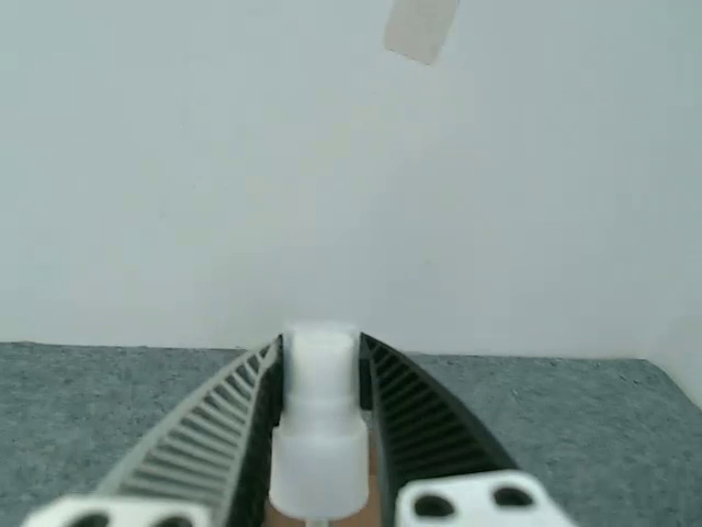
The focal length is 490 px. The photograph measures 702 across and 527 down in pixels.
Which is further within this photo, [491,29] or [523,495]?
[491,29]

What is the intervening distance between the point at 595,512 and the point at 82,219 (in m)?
0.521

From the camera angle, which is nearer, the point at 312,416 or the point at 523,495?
the point at 523,495

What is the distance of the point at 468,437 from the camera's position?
87mm

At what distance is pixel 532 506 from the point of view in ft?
0.232

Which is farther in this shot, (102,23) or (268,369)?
(102,23)

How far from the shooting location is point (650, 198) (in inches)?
21.09

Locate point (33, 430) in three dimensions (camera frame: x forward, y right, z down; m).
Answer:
(0.372, -0.238, 0.122)

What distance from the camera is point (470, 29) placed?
1.356ft

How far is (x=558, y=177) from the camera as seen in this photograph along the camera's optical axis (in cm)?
50.7

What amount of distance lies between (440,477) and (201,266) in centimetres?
45.6

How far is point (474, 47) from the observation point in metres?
0.422

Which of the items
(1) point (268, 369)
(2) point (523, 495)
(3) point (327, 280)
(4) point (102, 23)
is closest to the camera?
(2) point (523, 495)

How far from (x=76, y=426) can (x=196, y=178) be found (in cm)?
22.9

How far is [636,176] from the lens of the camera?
518 millimetres

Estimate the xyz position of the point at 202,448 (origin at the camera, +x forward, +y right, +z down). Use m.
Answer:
(0.087, -0.026, 0.031)

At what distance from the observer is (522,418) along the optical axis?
512mm

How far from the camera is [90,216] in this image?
1.491 feet

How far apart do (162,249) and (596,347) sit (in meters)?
0.562

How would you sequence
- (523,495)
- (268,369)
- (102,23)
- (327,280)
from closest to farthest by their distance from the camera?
(523,495), (268,369), (102,23), (327,280)

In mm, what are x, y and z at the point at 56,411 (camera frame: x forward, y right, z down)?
(391, -232, 112)

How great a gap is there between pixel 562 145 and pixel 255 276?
0.337 meters

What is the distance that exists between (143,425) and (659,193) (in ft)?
1.824
